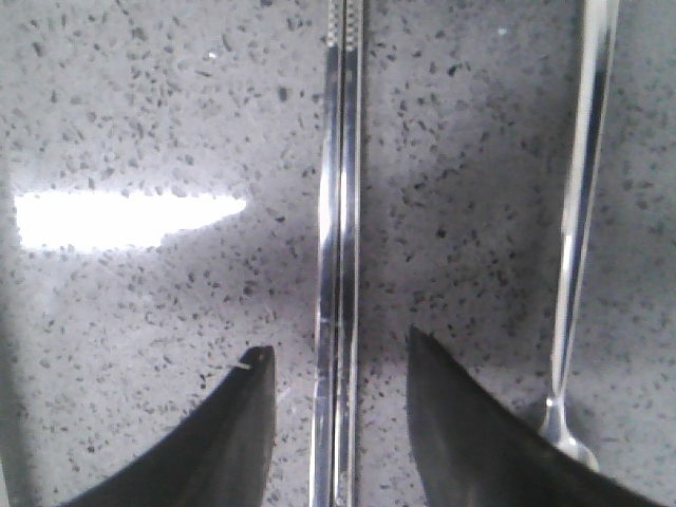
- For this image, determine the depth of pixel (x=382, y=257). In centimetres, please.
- About 14cm
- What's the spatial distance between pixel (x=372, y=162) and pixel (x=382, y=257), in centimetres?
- About 3cm
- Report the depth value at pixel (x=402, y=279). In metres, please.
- About 0.15m
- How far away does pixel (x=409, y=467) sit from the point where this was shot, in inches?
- About 6in
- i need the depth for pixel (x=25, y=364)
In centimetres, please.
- About 15cm
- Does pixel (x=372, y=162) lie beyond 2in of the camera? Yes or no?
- Yes
